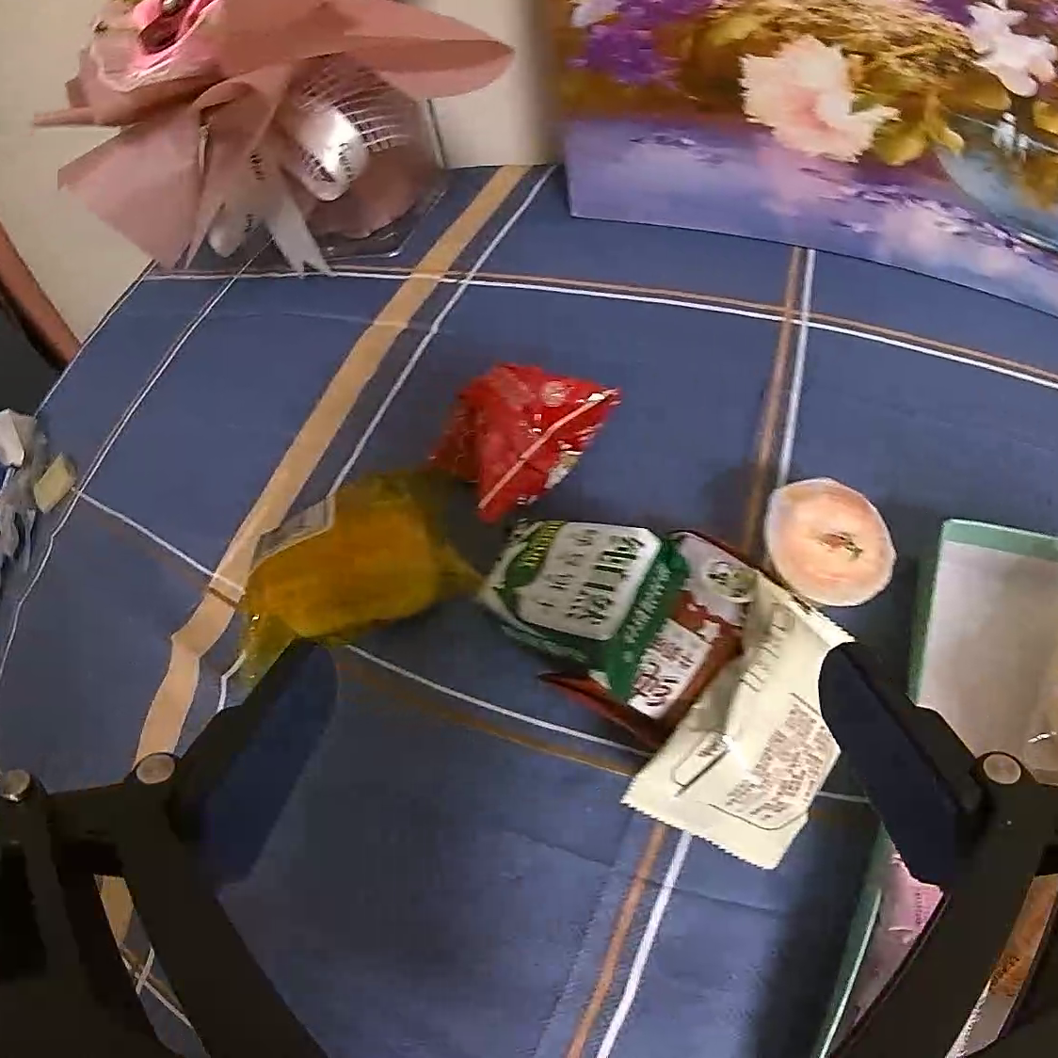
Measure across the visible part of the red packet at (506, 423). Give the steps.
True span ~ 5.5 cm
Edges: (462, 390), (569, 470)
Apparent span = sqrt((569 - 462)**2 + (470 - 390)**2) = 134 px
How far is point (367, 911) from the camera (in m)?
0.16
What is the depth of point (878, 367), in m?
0.26
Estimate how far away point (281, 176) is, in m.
0.28
